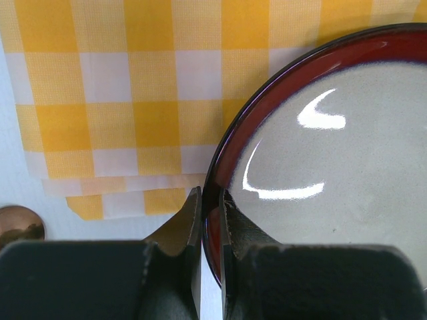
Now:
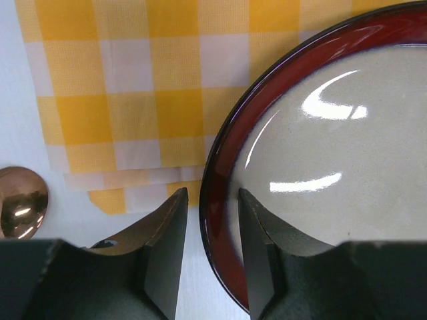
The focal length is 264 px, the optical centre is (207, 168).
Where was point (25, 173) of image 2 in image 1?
[22, 211]
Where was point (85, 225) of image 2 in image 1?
hidden
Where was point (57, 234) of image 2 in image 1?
hidden
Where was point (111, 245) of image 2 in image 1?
on the gripper
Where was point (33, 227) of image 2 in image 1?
hidden
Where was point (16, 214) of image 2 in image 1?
hidden
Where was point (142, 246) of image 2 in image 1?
on the gripper
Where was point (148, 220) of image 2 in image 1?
on the gripper
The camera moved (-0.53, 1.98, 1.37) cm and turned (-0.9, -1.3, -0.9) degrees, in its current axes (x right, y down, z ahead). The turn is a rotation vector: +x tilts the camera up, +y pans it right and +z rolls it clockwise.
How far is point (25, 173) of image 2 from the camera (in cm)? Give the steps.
Match in image 1: (22, 211)
Lens distortion: small
Corrected for the turn = (22, 211) rotated by (0.9, 1.3, 0.9) degrees = (31, 203)
Disparity in y = 203 - 173 = 30 px
Pixels from centre = 203 - 168 = 35 px
Depth = (focal length * move down - pixels from centre * move ahead) / disparity = (264 * 1.98 - 35 * 1.37) / 30 = (522.72 - 47.95) / 30 = 474.77 / 30 = 15.8 cm
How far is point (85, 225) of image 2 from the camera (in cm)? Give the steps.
Match in image 1: hidden, so can't triangulate
Estimated depth ~ 16.6 cm
